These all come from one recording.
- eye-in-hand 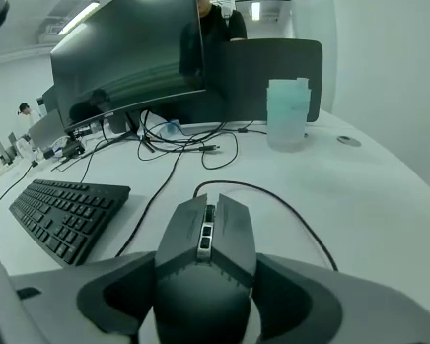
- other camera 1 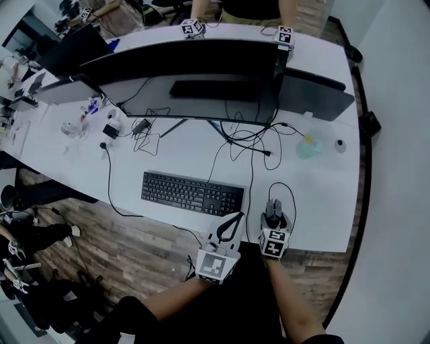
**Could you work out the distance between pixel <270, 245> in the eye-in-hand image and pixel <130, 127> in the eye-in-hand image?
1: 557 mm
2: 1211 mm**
1

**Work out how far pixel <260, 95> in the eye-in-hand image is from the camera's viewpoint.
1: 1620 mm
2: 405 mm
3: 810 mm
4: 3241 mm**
2

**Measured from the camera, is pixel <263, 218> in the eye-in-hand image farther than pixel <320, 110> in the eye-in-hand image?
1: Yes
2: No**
2

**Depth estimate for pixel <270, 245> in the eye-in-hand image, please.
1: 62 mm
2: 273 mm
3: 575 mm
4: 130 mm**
4

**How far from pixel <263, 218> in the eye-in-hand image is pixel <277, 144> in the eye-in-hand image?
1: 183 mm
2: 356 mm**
1

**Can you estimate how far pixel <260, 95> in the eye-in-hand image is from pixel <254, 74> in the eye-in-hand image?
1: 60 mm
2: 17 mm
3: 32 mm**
1

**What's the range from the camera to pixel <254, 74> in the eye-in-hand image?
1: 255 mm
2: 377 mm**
2

